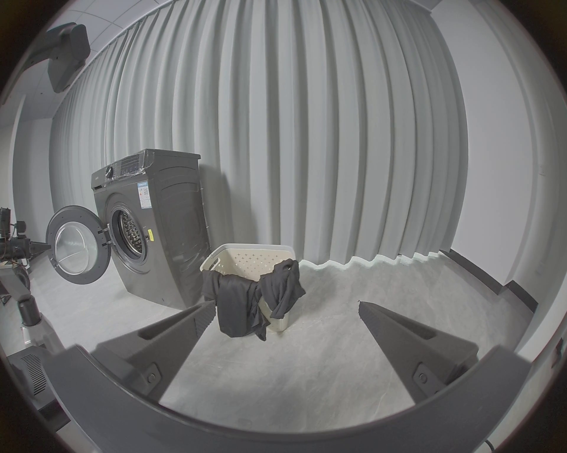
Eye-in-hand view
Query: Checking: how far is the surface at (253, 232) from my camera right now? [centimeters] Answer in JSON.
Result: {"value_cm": 114.1}
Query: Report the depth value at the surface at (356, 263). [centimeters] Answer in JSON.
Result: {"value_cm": 117.0}
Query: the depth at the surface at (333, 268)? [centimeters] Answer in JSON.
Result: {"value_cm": 112.2}
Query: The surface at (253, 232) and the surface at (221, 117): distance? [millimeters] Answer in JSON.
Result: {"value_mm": 856}
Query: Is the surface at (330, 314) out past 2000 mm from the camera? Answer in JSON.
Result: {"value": false}
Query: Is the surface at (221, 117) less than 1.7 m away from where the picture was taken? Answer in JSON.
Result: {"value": true}
